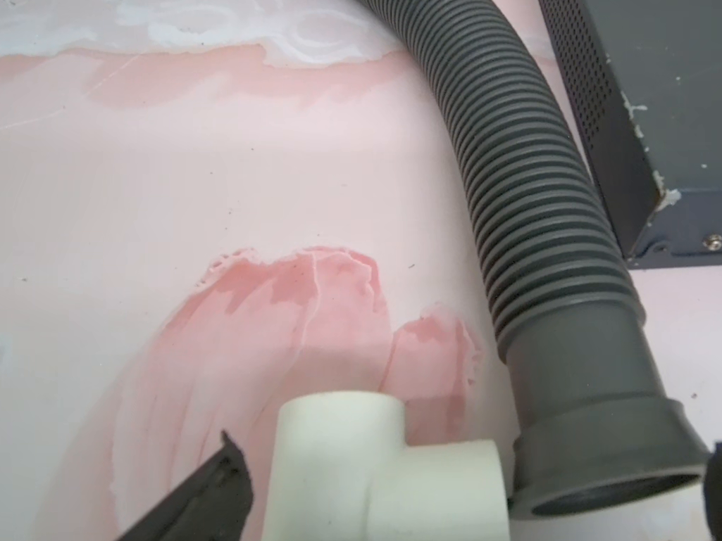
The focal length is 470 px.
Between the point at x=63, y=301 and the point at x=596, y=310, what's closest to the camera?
the point at x=596, y=310
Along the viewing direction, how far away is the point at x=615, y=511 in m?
0.137 m
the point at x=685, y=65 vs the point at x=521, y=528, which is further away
the point at x=685, y=65
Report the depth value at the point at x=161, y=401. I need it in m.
0.179 m
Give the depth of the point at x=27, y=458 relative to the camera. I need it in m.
0.177 m
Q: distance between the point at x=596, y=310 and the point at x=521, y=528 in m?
0.065 m
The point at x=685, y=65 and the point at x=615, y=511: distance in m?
0.161 m
